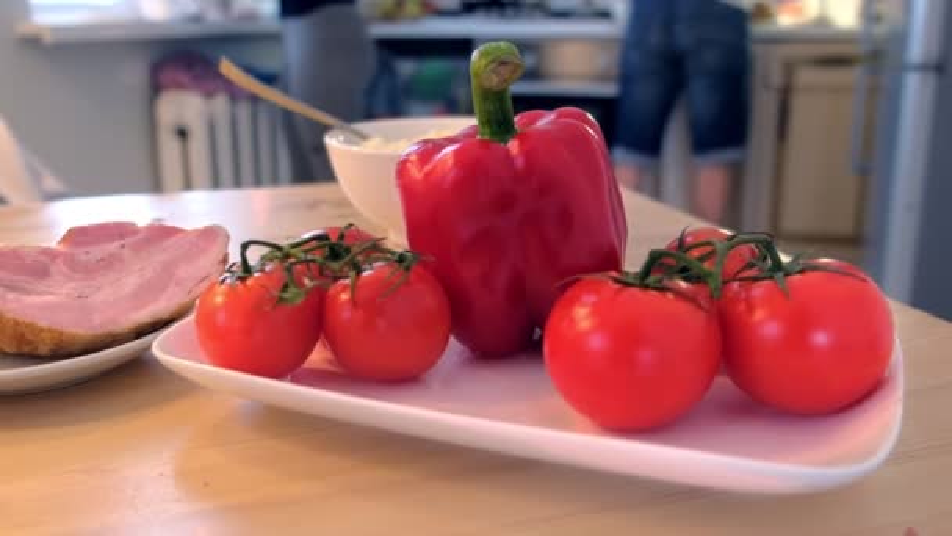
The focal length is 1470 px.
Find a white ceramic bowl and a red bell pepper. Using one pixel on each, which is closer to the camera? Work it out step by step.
White ceramic bowl: at (381, 163), depth ~ 76.0 cm
Red bell pepper: at (512, 209), depth ~ 59.9 cm
Compare the depths: 59.9 < 76.0
Closer: red bell pepper
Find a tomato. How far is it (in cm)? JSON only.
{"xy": [631, 351], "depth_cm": 51.8}
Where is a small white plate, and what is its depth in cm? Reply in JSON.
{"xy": [566, 436], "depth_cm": 51.4}
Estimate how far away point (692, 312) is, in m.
0.521
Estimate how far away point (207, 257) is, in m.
0.659
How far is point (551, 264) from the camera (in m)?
0.601
